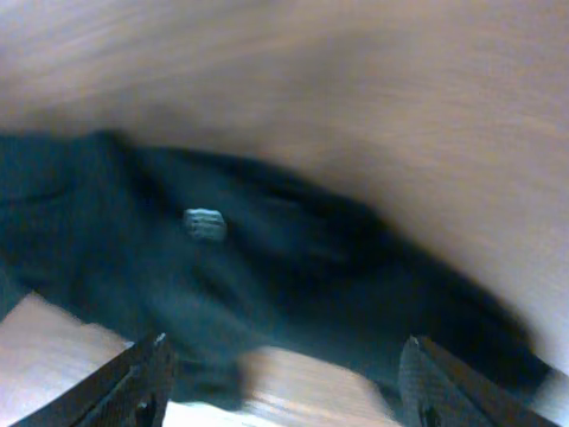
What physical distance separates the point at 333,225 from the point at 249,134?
0.095 m

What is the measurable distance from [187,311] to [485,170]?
0.209 metres

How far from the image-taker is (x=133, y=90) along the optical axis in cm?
33.5

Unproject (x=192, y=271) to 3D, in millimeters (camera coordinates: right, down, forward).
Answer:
(-64, 40, 269)

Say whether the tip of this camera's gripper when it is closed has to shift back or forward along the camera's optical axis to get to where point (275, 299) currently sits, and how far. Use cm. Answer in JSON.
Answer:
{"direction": "forward", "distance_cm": 14.7}

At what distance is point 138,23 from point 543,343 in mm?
378

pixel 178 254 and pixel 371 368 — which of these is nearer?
pixel 371 368

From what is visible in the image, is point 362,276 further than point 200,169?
No

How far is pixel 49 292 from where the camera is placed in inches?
13.10

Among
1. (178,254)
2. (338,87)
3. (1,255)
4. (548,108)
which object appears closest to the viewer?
(548,108)

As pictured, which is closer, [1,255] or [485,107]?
[485,107]

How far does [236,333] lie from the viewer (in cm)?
26.0

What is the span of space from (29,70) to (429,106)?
0.411 metres

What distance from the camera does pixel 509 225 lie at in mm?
205

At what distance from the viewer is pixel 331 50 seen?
253mm

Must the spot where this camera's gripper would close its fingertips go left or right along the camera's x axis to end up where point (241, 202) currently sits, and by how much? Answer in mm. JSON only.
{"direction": "left", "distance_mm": 29}

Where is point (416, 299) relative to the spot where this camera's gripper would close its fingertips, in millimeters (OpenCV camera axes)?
(73, 13, 119)

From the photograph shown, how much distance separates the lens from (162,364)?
0.304 ft

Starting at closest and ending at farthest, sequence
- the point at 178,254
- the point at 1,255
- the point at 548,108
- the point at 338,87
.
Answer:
the point at 548,108, the point at 338,87, the point at 178,254, the point at 1,255

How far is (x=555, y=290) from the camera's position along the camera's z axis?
19.4 cm

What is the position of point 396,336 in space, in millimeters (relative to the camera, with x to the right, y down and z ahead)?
(62, 68, 213)

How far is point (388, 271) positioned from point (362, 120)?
95 millimetres

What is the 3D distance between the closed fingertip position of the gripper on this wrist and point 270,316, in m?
0.150

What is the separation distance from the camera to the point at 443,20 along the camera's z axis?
22.3 cm

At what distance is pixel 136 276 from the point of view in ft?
0.955

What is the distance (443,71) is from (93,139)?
266 mm

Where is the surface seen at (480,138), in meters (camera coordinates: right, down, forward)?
(0.109, -0.042, 0.212)
